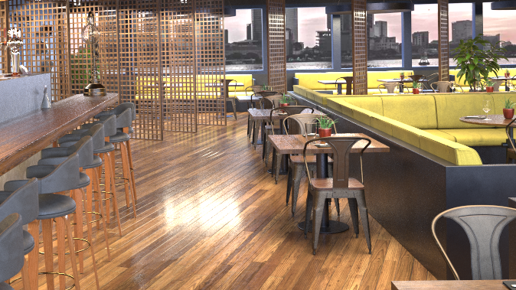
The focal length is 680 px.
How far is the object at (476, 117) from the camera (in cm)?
745.3
